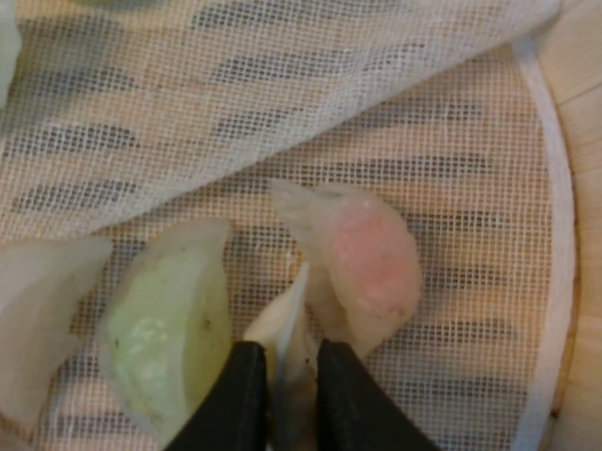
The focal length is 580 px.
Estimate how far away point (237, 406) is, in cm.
9.0
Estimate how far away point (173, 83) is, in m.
0.134
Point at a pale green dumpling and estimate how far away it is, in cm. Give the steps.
Location: (165, 328)
Endpoints: (123, 407), (229, 225)
Apparent size = √((229 − 123)² + (407 − 225)²) = 211 px
True size ≈ 4.6 cm
Distance from the camera = focal length × true size / apparent size = 580 × 4.6 / 211 = 12.6 cm
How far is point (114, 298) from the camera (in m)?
0.128
